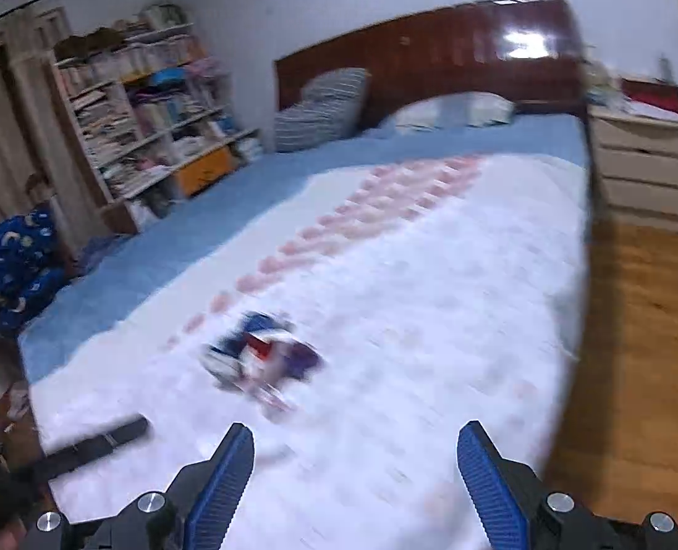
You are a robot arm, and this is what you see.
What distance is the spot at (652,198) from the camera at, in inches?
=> 46.2 inches
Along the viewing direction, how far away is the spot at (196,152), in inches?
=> 95.8 inches
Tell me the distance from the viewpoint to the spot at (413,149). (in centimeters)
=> 128.2 centimeters
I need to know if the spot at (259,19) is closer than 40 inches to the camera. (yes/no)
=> no
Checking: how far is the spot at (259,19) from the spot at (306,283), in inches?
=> 93.6 inches
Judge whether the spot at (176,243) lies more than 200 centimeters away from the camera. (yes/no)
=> no
